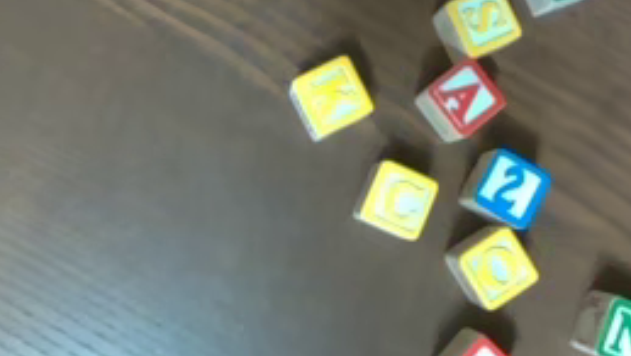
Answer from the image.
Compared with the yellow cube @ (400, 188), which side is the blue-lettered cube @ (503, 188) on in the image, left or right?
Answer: right
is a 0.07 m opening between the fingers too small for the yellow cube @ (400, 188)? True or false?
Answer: false
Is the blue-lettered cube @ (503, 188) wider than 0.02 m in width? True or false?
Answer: true
